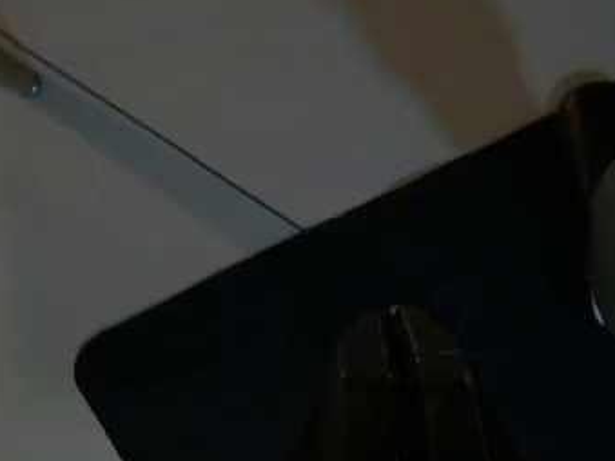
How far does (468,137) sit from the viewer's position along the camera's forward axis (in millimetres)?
583

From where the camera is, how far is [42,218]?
2.184 ft

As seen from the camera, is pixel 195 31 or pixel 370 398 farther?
pixel 195 31

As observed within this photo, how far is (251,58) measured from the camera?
60.7cm

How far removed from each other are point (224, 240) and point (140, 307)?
0.327ft

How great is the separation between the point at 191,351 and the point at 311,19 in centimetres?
29.9

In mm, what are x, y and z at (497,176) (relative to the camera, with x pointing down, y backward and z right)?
(-42, -583, 151)

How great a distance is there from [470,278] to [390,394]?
0.530 meters

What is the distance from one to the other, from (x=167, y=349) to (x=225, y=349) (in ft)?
0.175

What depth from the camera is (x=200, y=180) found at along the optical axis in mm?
633

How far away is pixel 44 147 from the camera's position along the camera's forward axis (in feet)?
2.144

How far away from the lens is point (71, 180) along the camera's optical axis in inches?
25.76

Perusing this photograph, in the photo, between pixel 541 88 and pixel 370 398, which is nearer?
pixel 370 398

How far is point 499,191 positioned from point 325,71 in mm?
169

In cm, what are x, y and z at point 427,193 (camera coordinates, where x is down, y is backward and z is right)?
(-3.0, -59.6, 9.7)

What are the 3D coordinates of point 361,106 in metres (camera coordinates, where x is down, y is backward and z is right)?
(-0.099, -0.597, 0.044)

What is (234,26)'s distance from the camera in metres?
0.605

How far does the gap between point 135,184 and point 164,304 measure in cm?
10.7

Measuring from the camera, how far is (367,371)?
86 millimetres

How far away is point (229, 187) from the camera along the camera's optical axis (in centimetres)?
63.0

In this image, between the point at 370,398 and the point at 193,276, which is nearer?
the point at 370,398
